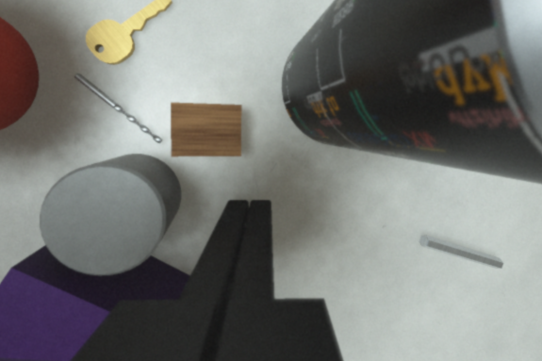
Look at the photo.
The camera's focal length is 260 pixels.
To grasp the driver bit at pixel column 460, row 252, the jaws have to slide right.
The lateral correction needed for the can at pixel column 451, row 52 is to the right.
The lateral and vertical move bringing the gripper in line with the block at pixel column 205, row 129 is 1.9 centimeters left and 4.5 centimeters up.
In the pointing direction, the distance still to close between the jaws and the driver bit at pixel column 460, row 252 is 2.2 centimeters.
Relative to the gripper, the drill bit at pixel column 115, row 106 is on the left.
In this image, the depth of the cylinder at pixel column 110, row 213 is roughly 9.8 centimeters.
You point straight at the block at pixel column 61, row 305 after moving 6.3 centimeters left and 1.6 centimeters down.
